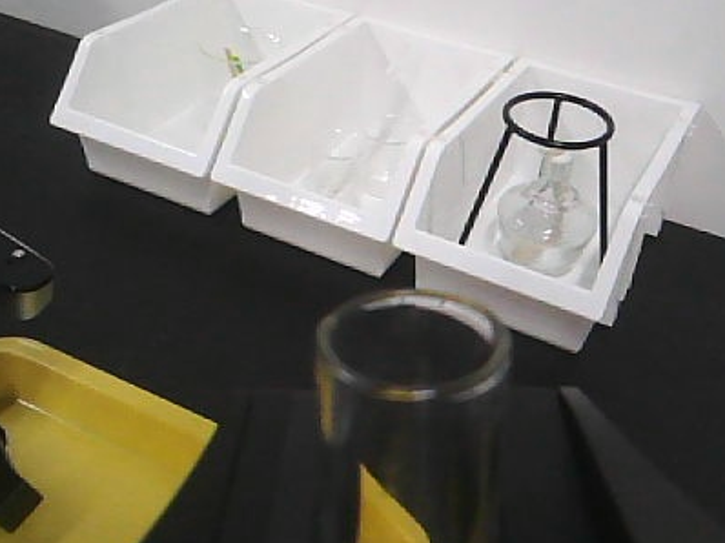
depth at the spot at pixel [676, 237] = 0.76 m
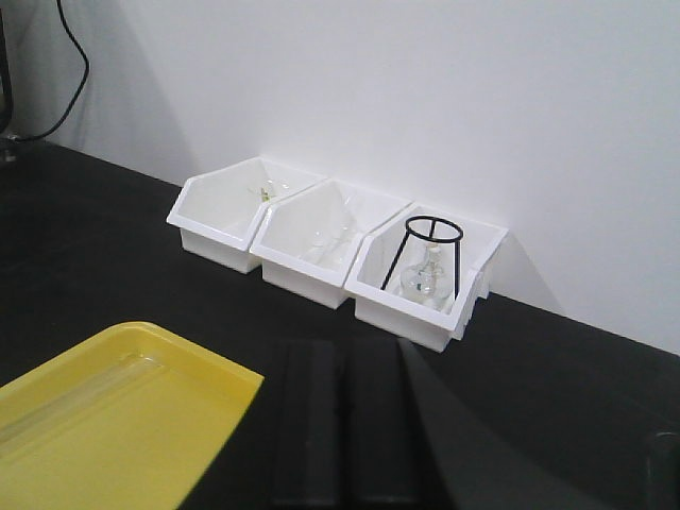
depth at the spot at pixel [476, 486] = 0.07 m
